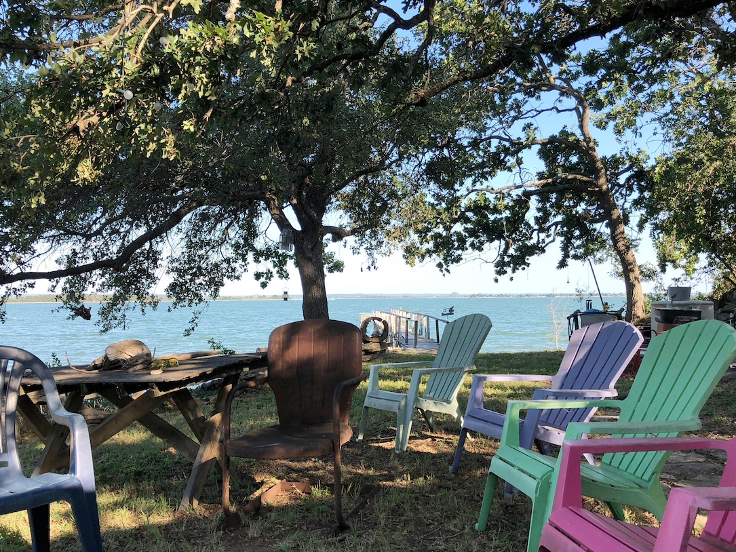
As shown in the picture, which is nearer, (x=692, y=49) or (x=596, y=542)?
(x=596, y=542)

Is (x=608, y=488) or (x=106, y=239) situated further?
(x=106, y=239)

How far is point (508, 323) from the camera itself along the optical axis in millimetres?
46682

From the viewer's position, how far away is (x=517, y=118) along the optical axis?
890cm

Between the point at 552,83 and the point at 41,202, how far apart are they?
30.2ft

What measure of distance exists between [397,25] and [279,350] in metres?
2.27

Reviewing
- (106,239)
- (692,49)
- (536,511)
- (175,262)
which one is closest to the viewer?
(536,511)

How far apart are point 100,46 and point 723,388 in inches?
286

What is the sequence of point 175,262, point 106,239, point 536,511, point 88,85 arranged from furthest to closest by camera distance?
point 175,262 → point 106,239 → point 88,85 → point 536,511

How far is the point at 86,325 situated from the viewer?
39877 mm

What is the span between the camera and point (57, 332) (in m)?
35.6

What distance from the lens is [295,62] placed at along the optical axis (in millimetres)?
3442

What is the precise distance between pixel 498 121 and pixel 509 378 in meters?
7.11

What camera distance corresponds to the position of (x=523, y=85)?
6.49 meters

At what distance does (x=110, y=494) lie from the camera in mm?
3331

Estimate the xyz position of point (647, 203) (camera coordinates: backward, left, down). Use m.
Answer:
(-12.34, -6.20, -1.60)

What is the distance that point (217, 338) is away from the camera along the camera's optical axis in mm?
29325

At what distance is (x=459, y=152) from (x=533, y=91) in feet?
5.80

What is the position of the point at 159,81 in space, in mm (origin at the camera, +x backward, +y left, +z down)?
(-2828, 1070, -998)

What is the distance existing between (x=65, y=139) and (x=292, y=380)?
6.11 feet

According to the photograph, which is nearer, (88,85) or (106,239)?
(88,85)

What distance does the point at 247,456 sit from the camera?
2.66 meters

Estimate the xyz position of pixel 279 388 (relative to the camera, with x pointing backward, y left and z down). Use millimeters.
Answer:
(-3437, 554, 705)
